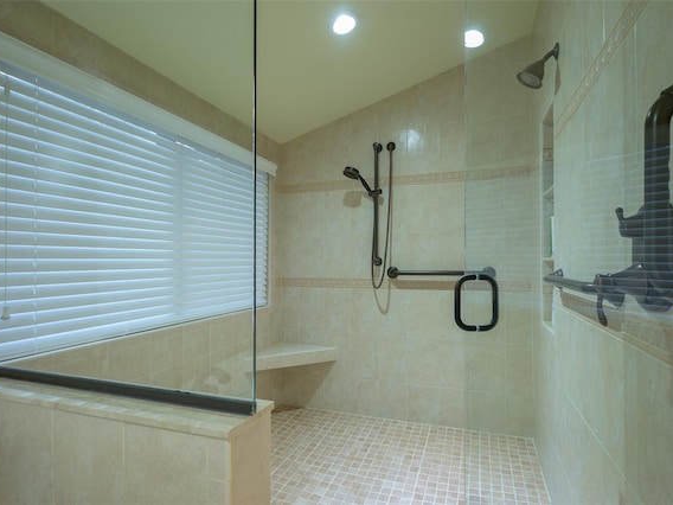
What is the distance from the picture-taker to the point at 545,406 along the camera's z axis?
1463 millimetres

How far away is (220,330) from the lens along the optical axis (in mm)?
1424

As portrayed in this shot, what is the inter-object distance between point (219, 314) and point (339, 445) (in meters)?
1.22

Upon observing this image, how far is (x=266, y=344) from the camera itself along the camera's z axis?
2.56 meters

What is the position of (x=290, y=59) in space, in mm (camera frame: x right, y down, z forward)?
(-263, -1117, 1929)

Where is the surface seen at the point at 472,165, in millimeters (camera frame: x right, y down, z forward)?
(701, -449, 1694)

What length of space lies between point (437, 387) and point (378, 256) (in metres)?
1.02

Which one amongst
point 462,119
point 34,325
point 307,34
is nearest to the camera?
point 34,325

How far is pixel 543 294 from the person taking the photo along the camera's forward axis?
57.0 inches

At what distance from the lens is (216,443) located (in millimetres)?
725

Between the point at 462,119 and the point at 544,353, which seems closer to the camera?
the point at 544,353

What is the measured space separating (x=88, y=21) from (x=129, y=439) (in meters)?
1.57

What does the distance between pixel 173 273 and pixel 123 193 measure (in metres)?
0.42

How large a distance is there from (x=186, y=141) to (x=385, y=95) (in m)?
1.50

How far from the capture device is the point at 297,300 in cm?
273

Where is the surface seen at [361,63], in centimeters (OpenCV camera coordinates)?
(16, -120, 209)

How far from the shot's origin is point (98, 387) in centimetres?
95

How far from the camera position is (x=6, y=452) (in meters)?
0.96

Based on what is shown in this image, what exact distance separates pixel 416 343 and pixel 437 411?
0.49 m

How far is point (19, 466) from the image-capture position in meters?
0.94

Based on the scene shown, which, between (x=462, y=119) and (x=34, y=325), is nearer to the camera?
(x=34, y=325)

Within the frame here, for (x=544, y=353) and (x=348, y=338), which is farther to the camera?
(x=348, y=338)

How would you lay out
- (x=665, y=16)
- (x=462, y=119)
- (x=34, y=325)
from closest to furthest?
(x=665, y=16) → (x=34, y=325) → (x=462, y=119)
